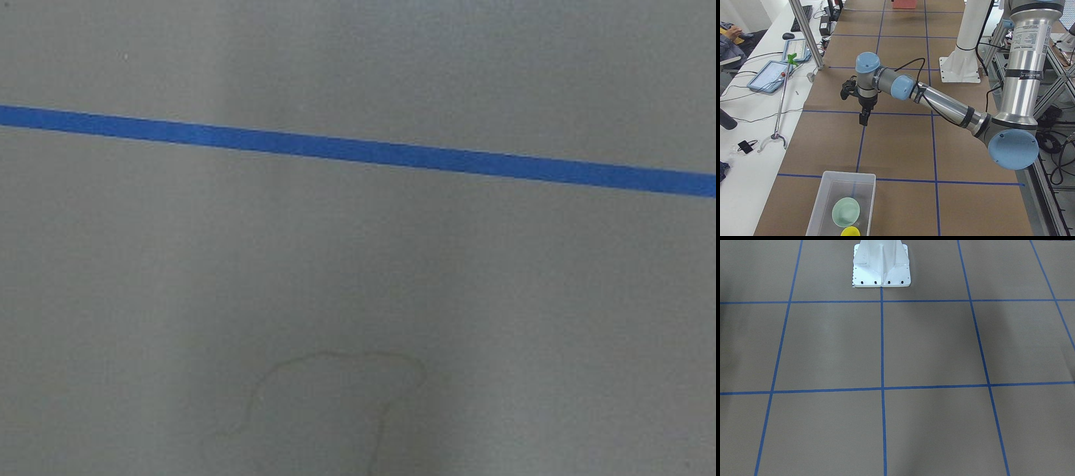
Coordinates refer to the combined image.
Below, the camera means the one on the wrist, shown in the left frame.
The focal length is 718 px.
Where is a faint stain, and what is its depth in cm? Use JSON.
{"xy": [317, 430], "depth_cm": 31.9}
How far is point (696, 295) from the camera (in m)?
0.305
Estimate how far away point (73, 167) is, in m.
0.349
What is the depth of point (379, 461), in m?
0.314
